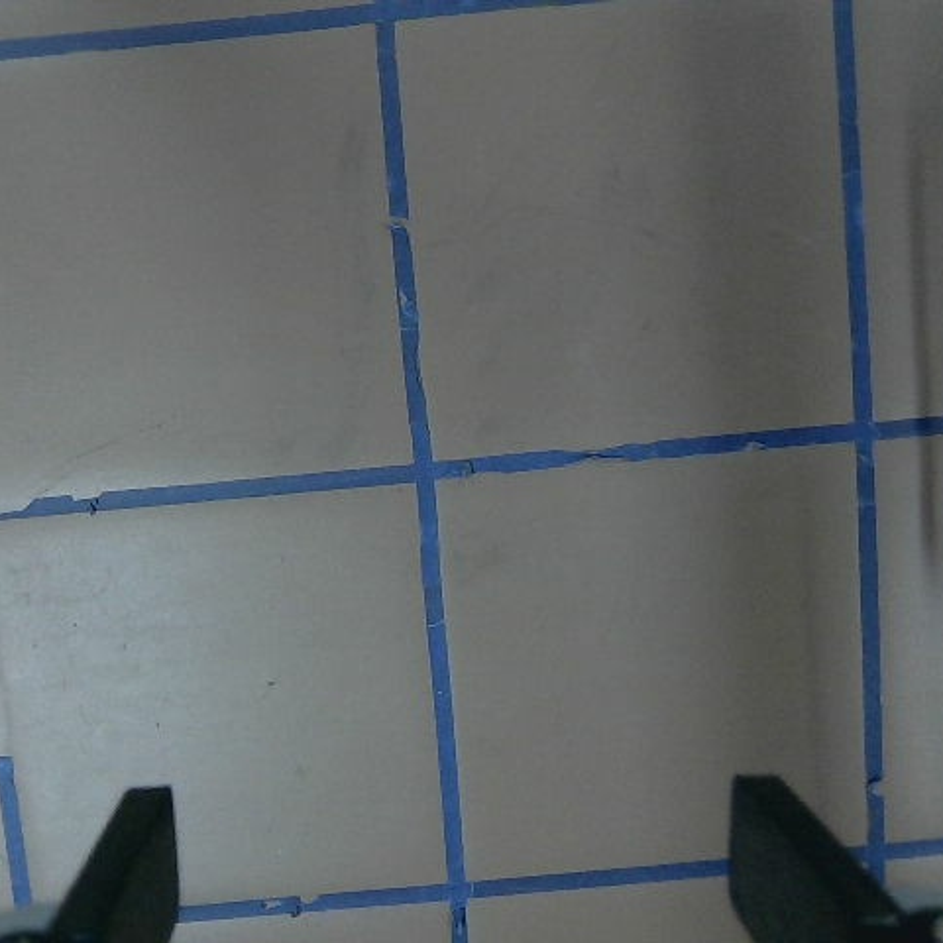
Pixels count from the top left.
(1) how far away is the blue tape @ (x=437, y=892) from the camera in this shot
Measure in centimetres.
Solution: 51.6 cm.
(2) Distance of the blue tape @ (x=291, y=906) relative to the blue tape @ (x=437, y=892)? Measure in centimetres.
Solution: 8.3 cm.
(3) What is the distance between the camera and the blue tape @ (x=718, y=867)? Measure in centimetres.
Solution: 51.4 cm.
